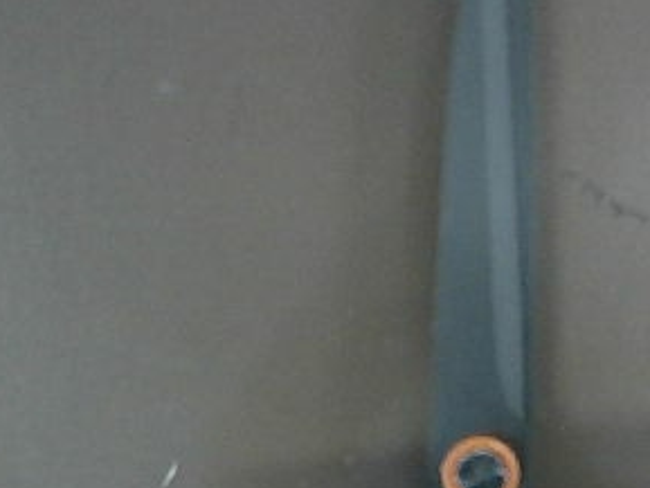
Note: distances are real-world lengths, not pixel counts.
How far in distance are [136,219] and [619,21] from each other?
7.0cm

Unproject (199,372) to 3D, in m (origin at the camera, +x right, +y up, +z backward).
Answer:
(-0.017, -0.018, -0.144)

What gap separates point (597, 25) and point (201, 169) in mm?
56

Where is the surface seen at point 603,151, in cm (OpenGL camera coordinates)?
(3.8, 1.2, -14.1)

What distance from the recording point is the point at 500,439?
5.57 inches

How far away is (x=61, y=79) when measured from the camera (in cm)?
14.1

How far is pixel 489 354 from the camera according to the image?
0.140 m

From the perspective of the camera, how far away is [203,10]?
0.461 ft

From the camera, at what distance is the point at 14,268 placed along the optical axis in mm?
143

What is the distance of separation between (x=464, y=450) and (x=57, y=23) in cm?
7.9

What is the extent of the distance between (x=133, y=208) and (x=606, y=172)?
64mm

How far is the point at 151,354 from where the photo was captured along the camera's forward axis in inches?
5.65

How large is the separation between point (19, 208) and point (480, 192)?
0.204ft

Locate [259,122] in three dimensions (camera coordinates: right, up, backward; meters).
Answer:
(-0.009, 0.016, -0.141)

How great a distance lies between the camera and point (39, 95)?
0.142 meters

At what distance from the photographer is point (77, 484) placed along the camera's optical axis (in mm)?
145

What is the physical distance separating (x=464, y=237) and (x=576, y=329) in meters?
0.021

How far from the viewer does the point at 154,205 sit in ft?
0.467
